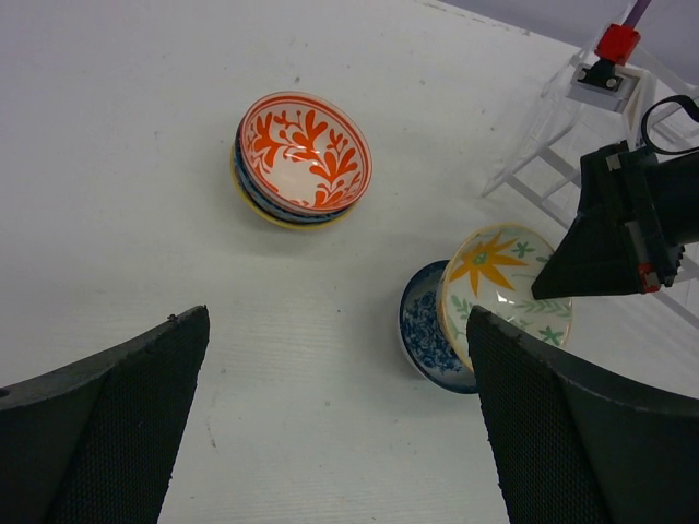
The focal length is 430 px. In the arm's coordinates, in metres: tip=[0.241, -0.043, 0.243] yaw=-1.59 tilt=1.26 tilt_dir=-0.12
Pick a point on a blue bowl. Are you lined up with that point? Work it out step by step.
Blue bowl: pixel (428, 349)
Where the gripper would land, going straight down: (258, 400)
Error right in the image ≈ 0.141 m
Error up in the image ≈ 0.044 m
Image right, in the arm's axes = (cos(yaw), sin(yaw)) = (cos(-1.59), sin(-1.59)) = (-0.019, -1.000)
Image up, in the arm's axes = (-sin(yaw), cos(yaw)) = (1.000, -0.019)
Move = error right * image right + error up * image up = 0.141 * (-0.019, -1.000) + 0.044 * (1.000, -0.019) = (0.041, -0.142) m
Target = tip + move = (0.241, -0.043) + (0.041, -0.142) = (0.282, -0.185) m
Distance to move = sqrt(0.041^2 + (-0.142)^2) = 0.148 m
Lined up (within 0.02 m)? 0.148 >= 0.02, so no
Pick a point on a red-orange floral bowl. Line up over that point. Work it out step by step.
Red-orange floral bowl: pixel (307, 157)
Where the gripper would land, going straight down: (258, 400)
Error right in the image ≈ 0.021 m
Error up in the image ≈ 0.216 m
Image right, in the arm's axes = (cos(yaw), sin(yaw)) = (cos(-1.59), sin(-1.59)) = (-0.019, -1.000)
Image up, in the arm's axes = (-sin(yaw), cos(yaw)) = (1.000, -0.019)
Move = error right * image right + error up * image up = 0.021 * (-0.019, -1.000) + 0.216 * (1.000, -0.019) = (0.216, -0.025) m
Target = tip + move = (0.241, -0.043) + (0.216, -0.025) = (0.457, -0.068) m
Distance to move = sqrt(0.216^2 + (-0.025)^2) = 0.217 m
Lined up before the move (within 0.02 m)? 0.217 >= 0.02, so no
